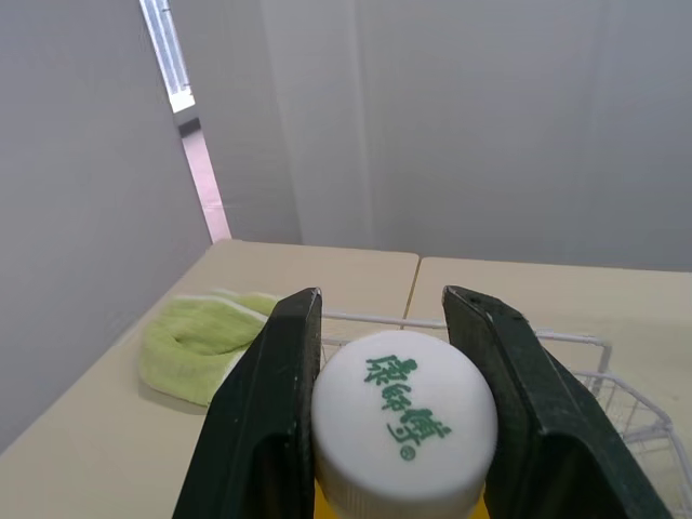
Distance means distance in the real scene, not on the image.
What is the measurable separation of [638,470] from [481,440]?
2.0 cm

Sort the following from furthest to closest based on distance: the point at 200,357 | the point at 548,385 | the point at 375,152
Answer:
the point at 375,152 → the point at 200,357 → the point at 548,385

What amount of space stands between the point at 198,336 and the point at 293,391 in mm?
480

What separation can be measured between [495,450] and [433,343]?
0.80 inches

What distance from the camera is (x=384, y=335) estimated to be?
8.0 cm

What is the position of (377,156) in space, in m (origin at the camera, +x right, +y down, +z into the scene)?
(0.063, -0.216, 0.893)

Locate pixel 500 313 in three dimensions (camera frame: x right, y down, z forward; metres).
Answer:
(0.028, 0.010, 0.079)

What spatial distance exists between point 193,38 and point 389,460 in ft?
3.108

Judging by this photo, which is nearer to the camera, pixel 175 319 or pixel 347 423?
pixel 347 423

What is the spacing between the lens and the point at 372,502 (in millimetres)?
62

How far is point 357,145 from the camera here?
89.0 centimetres

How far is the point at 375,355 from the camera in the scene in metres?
0.076

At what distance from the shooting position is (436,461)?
63 millimetres

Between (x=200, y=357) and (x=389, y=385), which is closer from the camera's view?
(x=389, y=385)

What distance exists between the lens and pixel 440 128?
840mm

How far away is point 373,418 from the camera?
0.067 meters

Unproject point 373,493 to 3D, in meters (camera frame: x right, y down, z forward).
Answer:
(0.004, 0.034, 0.061)

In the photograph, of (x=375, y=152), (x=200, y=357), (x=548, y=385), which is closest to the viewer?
(x=548, y=385)

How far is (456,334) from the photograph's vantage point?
0.092 meters

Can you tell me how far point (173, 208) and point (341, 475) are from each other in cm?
92.9

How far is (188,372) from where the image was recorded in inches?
18.28
